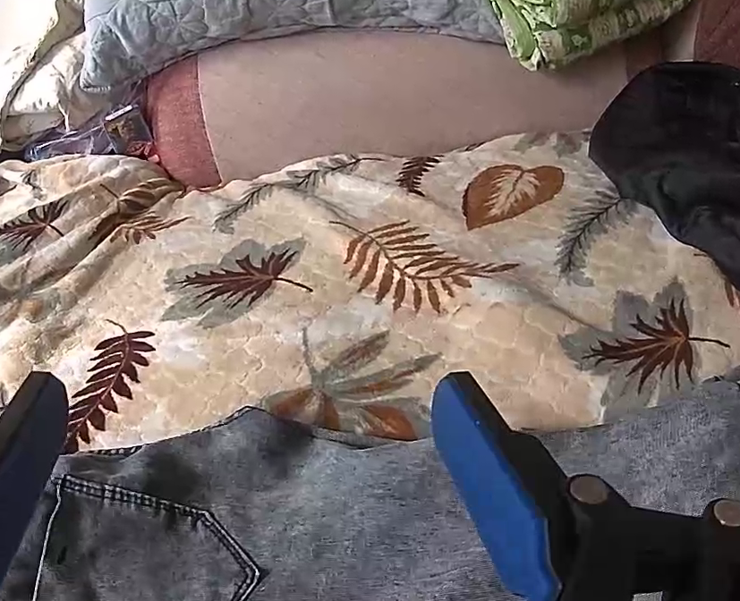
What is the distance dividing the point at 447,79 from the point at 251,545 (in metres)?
0.616

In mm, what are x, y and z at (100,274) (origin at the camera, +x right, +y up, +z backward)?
(-299, 25, -561)

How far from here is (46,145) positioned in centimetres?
71.0

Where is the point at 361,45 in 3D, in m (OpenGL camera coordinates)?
(-0.001, 0.339, -0.683)

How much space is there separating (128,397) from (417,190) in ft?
1.305

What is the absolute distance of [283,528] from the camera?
0.314 metres

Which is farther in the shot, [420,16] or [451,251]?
[420,16]

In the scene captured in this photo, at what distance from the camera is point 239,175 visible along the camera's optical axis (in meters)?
0.741

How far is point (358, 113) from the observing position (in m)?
0.711

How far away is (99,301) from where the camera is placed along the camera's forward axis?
20.77 inches

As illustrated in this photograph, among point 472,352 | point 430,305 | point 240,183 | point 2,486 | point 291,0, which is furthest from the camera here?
point 240,183

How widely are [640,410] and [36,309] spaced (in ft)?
1.843

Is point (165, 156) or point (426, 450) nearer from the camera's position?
point (426, 450)

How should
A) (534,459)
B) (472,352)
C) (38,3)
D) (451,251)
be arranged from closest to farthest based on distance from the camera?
(534,459) < (472,352) < (451,251) < (38,3)

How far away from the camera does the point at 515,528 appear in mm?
82

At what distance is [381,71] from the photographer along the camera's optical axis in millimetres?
692

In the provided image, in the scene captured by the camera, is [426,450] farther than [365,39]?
No

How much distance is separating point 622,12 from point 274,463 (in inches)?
26.56

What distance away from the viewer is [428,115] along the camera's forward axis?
0.718 metres

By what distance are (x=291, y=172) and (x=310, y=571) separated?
541 mm

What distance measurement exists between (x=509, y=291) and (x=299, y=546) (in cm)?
26.5

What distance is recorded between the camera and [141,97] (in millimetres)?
716

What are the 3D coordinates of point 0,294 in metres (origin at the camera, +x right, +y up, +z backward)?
(-0.416, -0.003, -0.525)
